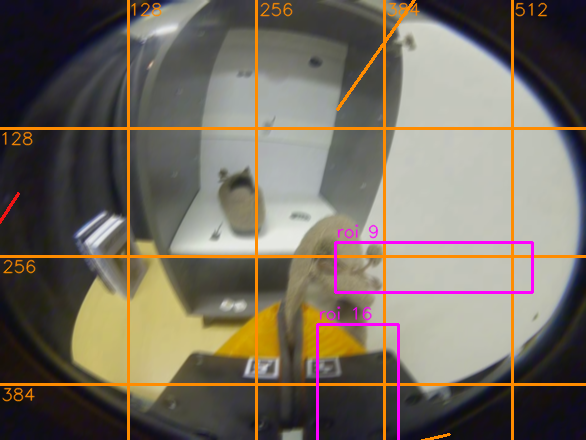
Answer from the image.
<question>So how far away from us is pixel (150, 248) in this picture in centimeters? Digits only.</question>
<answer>64.2</answer>
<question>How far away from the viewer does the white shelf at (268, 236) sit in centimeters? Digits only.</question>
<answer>33.3</answer>
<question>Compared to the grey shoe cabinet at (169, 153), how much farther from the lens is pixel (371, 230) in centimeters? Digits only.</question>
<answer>10.0</answer>
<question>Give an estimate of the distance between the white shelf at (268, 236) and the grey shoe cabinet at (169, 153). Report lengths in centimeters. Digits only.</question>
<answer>22.2</answer>
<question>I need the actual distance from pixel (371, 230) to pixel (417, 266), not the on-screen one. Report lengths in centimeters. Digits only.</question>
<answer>11.9</answer>
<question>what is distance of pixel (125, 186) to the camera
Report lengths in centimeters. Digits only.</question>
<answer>55.2</answer>
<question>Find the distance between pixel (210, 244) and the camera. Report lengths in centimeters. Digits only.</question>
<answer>28.6</answer>
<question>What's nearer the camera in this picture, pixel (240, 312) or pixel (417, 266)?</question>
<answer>pixel (417, 266)</answer>
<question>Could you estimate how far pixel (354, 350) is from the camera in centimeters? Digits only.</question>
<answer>7.7</answer>
